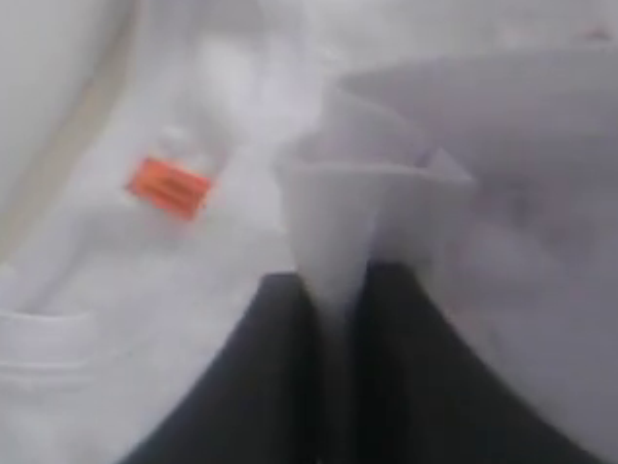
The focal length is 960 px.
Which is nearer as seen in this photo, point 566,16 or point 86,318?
point 566,16

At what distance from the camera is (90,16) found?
36.9 centimetres

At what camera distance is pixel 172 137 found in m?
0.353

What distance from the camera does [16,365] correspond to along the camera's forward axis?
1.146ft

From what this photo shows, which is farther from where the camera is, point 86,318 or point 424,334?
point 86,318

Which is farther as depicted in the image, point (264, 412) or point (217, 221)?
point (217, 221)

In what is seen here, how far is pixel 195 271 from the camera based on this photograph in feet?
1.067

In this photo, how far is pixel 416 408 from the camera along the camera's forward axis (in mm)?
82

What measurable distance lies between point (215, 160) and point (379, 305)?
0.789 ft

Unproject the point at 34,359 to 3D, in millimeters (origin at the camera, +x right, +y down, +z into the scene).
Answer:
(-97, 44, 346)

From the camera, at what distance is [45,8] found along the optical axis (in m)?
0.350

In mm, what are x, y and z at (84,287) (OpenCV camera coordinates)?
(-80, 19, 347)

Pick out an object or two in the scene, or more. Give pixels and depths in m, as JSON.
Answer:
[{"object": "orange tag", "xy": [170, 186], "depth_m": 0.341}]

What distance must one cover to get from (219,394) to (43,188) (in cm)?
31.0

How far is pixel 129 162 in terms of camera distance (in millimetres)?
359

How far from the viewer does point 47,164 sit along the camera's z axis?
38.3 centimetres

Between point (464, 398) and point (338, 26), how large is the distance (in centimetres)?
21.4

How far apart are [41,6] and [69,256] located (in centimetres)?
9.2
